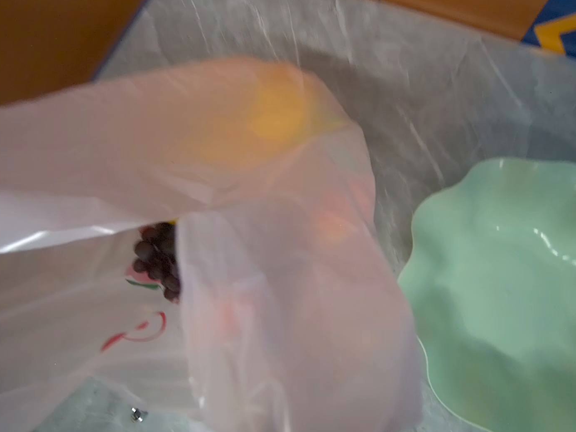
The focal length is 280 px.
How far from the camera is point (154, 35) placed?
46.9 cm

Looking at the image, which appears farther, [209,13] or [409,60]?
[209,13]

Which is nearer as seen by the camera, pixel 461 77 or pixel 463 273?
pixel 463 273

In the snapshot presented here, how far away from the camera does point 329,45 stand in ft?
1.26

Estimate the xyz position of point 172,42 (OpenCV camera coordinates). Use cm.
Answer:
(-18.4, -26.4, 45.7)

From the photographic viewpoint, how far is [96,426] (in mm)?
363

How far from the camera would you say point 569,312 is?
254 millimetres

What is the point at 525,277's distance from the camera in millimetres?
269

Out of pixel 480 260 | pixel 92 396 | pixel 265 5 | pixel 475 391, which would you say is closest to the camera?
pixel 475 391

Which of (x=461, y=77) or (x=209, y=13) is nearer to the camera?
(x=461, y=77)

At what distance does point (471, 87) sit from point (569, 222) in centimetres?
17.9

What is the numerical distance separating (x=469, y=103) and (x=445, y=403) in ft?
1.00

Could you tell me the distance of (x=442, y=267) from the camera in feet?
0.94

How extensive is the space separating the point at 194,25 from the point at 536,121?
19.81 inches

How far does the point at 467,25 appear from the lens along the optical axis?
1.183 ft

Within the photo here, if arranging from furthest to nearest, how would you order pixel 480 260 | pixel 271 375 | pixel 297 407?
pixel 480 260 → pixel 297 407 → pixel 271 375

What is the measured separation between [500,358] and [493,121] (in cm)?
24.4

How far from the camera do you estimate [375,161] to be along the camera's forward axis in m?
0.34

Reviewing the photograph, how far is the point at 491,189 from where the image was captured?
25.6 centimetres

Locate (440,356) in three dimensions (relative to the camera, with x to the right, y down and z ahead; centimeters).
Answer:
(13.5, 11.5, 24.2)

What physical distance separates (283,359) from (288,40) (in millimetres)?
399

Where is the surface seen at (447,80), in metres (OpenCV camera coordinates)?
(0.204, -0.162, 0.332)
